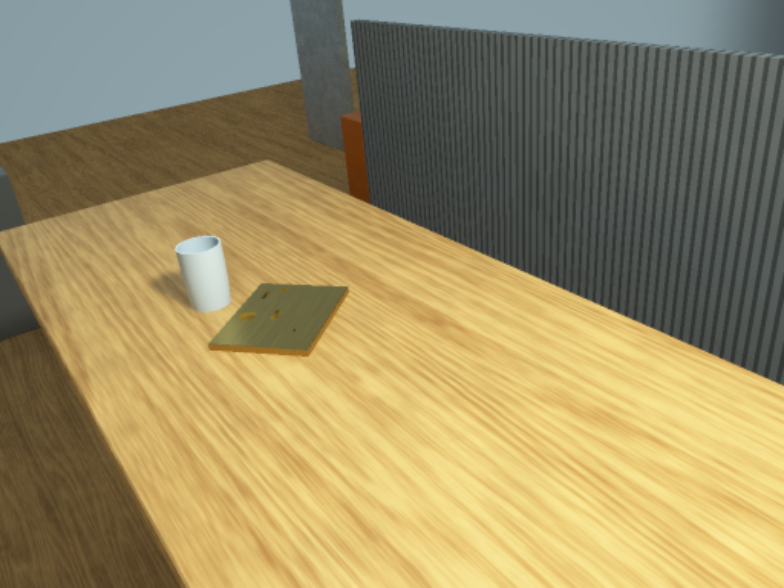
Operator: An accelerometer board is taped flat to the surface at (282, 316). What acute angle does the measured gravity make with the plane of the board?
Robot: 86°
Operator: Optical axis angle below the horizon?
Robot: 28°
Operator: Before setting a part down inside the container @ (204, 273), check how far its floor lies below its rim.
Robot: 69mm
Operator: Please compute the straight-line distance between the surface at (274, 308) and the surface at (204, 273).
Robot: 91mm
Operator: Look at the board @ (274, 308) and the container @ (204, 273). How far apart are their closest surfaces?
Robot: 26mm
